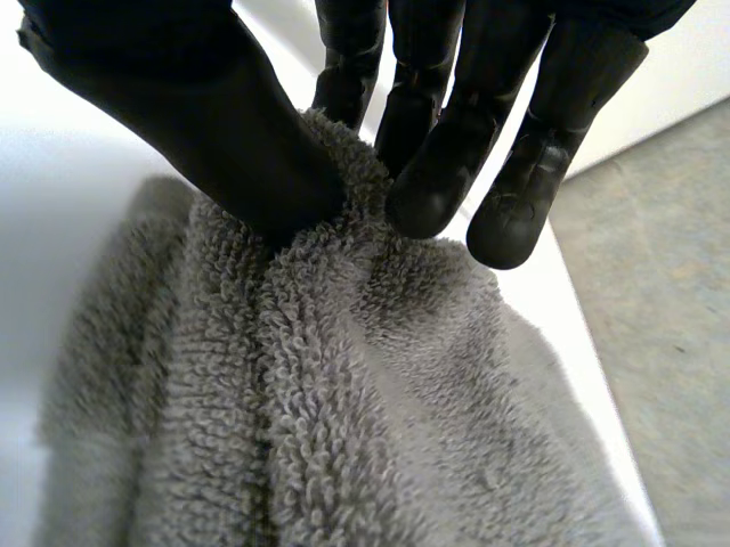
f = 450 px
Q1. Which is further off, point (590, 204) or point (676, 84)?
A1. point (590, 204)

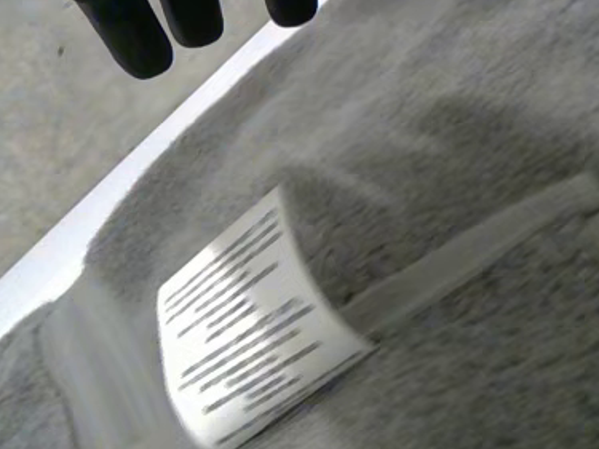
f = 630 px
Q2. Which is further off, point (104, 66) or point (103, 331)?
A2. point (104, 66)

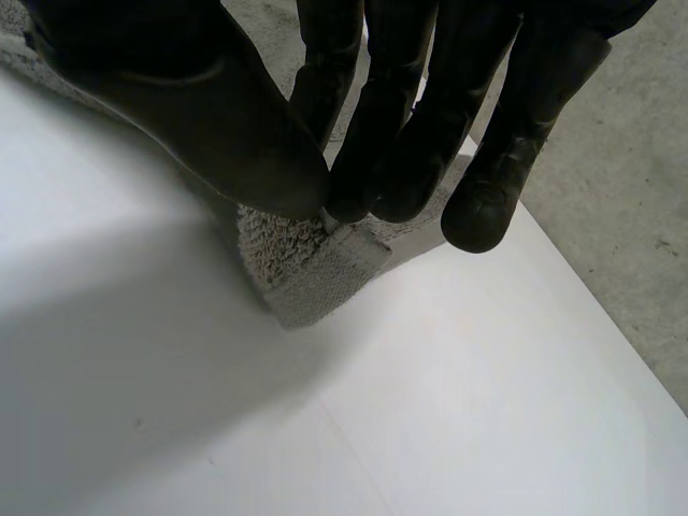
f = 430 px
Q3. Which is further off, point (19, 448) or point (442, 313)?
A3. point (442, 313)

